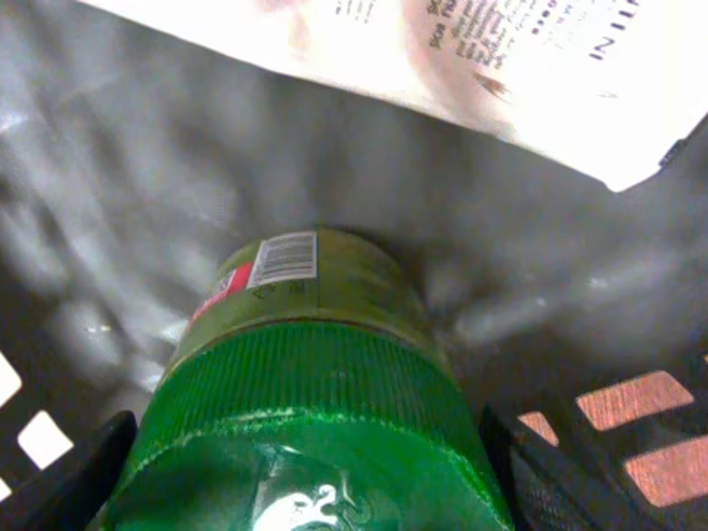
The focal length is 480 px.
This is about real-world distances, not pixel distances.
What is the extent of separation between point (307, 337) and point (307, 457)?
20 millimetres

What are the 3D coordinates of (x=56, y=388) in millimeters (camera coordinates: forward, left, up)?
(140, 92, -38)

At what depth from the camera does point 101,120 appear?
125 millimetres

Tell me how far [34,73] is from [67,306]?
69mm

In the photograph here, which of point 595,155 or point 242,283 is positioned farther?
point 595,155

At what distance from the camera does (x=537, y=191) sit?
0.460 feet

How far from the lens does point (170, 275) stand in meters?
0.14

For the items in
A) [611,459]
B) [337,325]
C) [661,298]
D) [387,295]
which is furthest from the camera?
[661,298]

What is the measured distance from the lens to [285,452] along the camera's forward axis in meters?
0.07

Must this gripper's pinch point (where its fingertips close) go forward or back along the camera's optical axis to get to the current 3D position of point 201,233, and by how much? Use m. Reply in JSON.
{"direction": "forward", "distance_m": 0.044}

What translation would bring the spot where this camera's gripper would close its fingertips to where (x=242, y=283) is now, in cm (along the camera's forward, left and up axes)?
(0.7, 1.5, 3.0)

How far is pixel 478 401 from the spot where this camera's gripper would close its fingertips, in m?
0.09

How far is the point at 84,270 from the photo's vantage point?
141mm

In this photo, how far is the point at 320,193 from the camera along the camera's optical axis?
0.448 ft

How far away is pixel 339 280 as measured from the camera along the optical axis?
0.10 metres

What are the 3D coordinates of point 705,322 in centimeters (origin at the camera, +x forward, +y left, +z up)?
(15.7, -10.9, -1.8)

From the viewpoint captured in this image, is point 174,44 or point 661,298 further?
point 661,298

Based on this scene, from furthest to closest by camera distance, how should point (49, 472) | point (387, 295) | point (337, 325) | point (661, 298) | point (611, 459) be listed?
point (661, 298), point (611, 459), point (387, 295), point (337, 325), point (49, 472)

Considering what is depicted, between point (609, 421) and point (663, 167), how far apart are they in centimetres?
7.1

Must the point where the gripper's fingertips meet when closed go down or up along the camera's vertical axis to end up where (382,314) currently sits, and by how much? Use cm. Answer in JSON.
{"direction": "up", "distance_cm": 2.4}

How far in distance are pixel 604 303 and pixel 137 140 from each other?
5.78 inches

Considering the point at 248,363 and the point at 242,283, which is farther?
the point at 242,283

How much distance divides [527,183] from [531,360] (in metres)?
0.06

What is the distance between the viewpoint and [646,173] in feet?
0.45

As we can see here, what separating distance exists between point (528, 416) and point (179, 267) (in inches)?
4.50

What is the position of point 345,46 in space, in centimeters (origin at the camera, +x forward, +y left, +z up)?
(10.3, 0.2, 4.7)

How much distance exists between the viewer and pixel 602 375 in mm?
153
